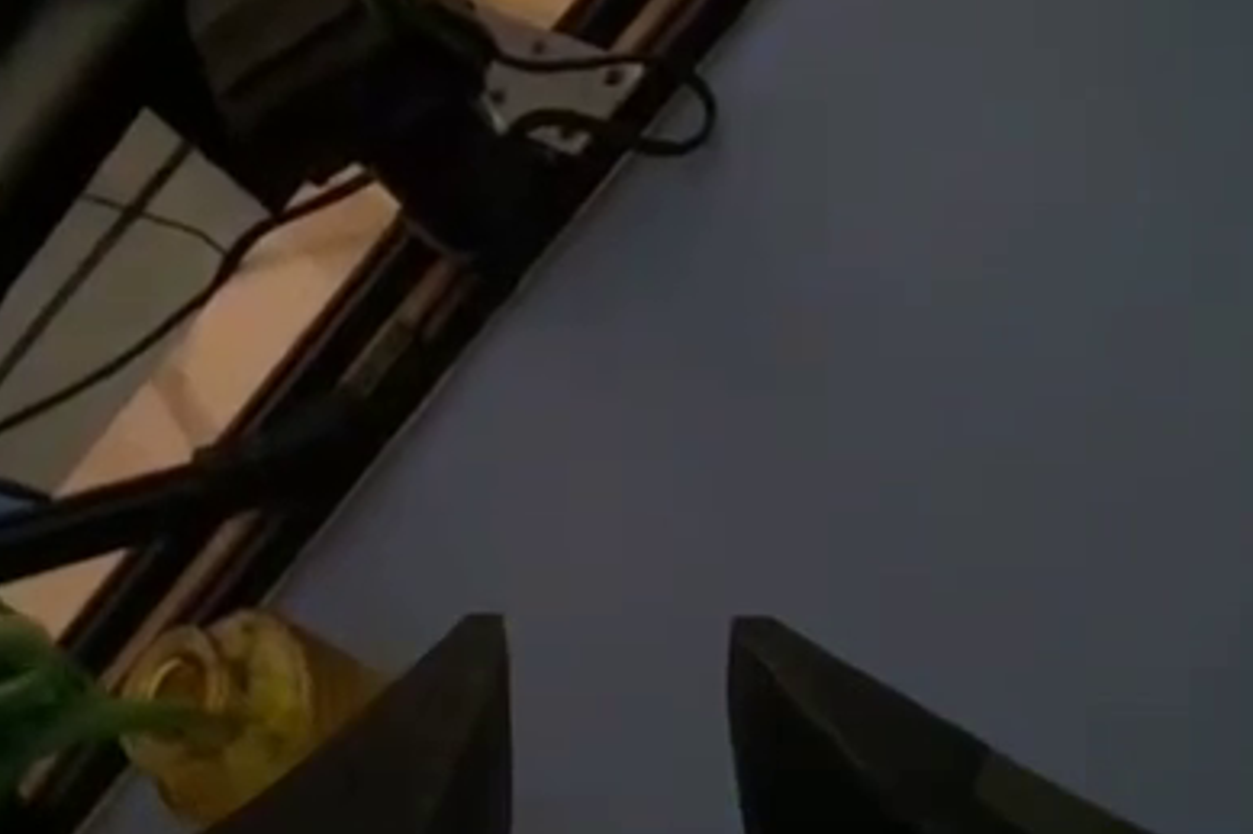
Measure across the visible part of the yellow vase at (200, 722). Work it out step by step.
Real size ≈ 7.3 cm
Edges: (140, 771), (312, 634)
Size in the image = √((312 − 140)² + (771 − 634)²) = 220 px
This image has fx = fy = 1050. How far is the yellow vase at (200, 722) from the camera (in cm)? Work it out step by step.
Distance = focal length × real size / size in the image = 1050 × 7.3 / 220 = 34.8 cm
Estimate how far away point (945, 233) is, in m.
0.367
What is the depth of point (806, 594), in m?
0.340
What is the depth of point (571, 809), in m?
0.352
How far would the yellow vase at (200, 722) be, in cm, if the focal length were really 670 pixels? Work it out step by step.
Distance = focal length × real size / size in the image = 670 × 7.3 / 220 = 22.2 cm
